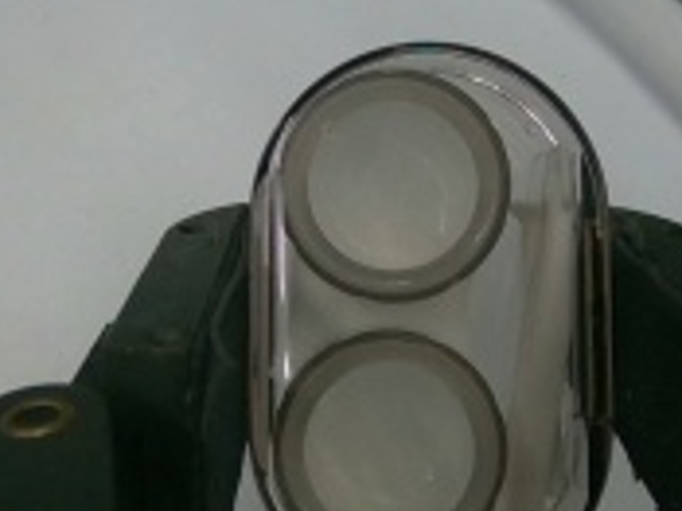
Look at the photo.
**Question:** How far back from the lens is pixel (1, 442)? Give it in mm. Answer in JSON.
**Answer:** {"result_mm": 65}

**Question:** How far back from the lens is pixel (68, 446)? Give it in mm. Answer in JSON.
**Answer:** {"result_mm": 64}

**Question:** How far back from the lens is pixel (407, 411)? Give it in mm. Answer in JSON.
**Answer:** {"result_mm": 79}

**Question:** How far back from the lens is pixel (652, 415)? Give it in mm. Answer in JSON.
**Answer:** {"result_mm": 78}

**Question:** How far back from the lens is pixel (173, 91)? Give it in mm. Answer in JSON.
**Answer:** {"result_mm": 179}

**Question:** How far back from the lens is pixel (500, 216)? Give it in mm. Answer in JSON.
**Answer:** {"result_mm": 80}

